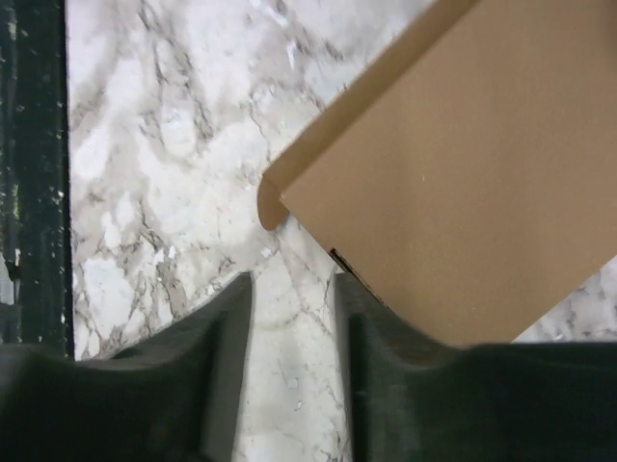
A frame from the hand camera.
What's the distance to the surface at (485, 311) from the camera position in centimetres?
18.0
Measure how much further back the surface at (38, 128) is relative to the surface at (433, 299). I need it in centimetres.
10.4
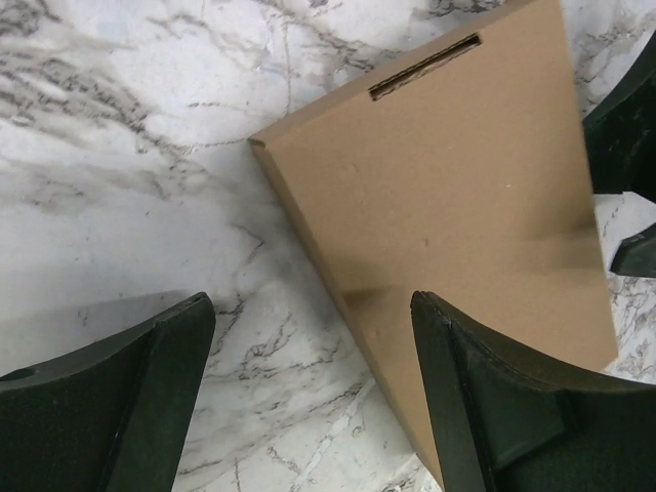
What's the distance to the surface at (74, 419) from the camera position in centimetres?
6.8
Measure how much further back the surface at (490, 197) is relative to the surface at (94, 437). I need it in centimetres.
9.3
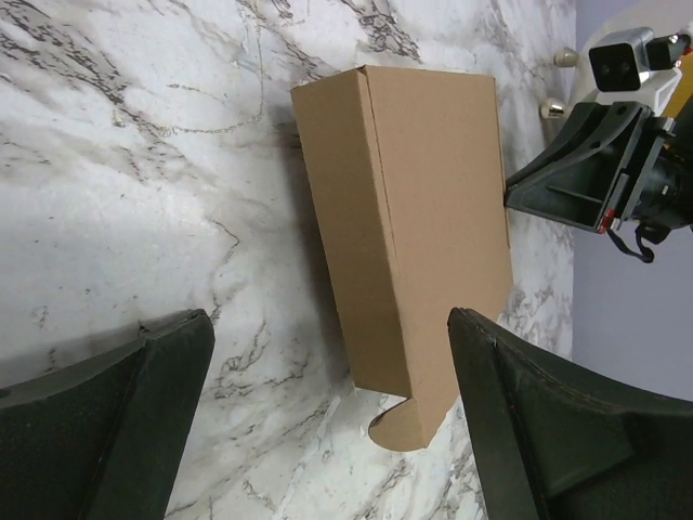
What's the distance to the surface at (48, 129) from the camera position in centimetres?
11.3
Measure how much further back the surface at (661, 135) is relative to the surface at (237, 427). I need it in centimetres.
14.8
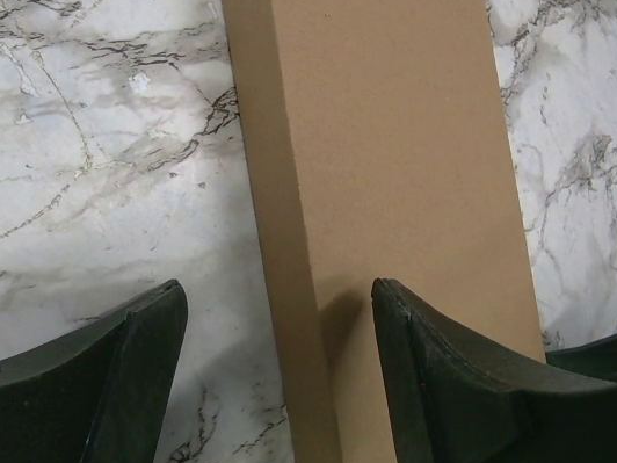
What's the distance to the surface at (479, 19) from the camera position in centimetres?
22.1
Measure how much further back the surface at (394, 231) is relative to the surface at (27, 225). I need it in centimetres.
4.0
